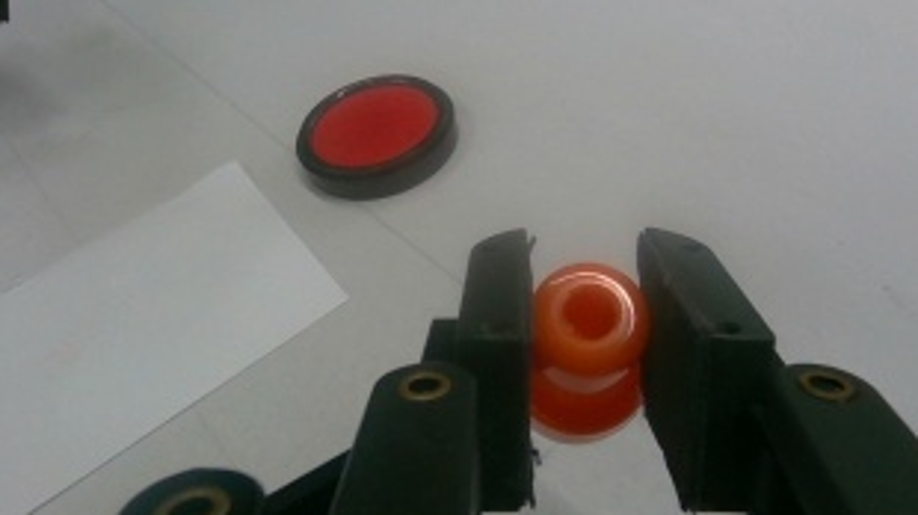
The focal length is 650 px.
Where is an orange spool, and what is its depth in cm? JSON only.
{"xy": [587, 300], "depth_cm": 9.6}
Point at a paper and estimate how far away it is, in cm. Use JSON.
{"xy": [51, 377], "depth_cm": 22.4}
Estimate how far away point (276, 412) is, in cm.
20.4
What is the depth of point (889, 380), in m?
0.185
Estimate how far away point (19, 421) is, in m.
0.214
